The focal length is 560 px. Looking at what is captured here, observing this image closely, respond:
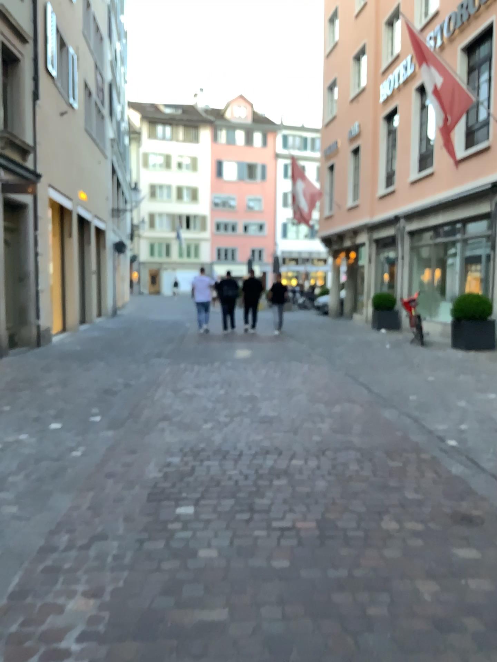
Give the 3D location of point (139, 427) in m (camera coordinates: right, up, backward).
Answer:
(-0.96, -0.92, -4.97)

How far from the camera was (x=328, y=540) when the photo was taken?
2.77 meters

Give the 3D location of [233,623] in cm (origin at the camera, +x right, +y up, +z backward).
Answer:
(-5, -112, -209)

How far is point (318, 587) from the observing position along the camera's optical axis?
7.68 ft

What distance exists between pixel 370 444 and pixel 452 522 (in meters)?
1.47

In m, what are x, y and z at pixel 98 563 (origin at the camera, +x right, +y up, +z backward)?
(-0.69, -1.10, -2.57)

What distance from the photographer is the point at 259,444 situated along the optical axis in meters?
4.41

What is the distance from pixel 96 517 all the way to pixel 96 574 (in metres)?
0.65

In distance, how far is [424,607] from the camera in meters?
2.19

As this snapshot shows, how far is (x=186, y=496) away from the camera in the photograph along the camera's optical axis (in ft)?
11.0

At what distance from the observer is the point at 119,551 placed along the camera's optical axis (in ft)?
8.82

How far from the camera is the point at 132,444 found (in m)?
4.45

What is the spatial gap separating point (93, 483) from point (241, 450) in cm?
115

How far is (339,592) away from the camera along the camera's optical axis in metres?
2.30

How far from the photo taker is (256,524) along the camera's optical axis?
2949 millimetres
